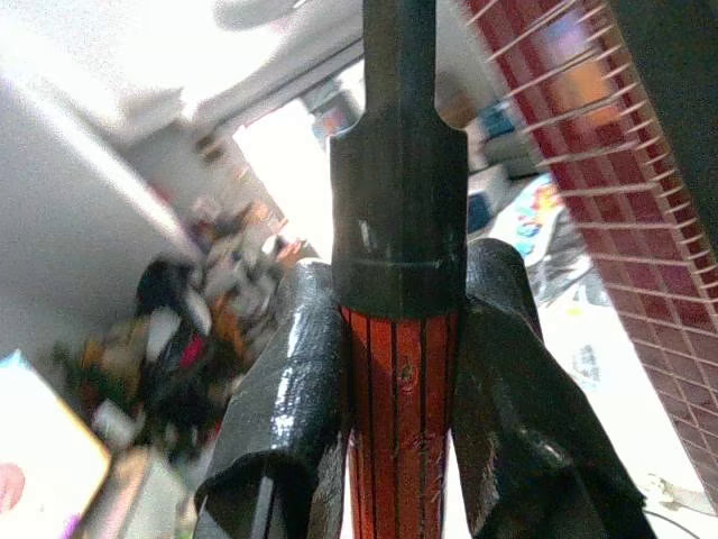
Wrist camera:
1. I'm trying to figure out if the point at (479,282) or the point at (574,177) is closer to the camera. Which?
The point at (479,282).
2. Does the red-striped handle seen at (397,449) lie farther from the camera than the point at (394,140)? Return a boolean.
True
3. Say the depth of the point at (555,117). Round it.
About 50 cm.
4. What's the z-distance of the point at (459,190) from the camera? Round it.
About 7 cm.
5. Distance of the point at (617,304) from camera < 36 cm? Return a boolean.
False
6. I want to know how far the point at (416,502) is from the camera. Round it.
About 9 cm.
